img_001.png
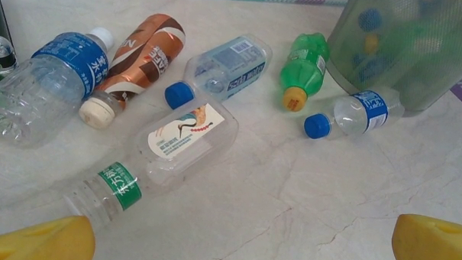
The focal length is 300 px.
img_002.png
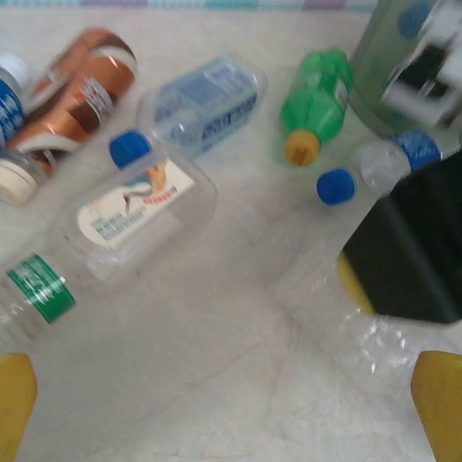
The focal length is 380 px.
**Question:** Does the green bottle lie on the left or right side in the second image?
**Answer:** right

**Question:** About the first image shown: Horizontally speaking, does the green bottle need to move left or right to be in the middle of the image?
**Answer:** left

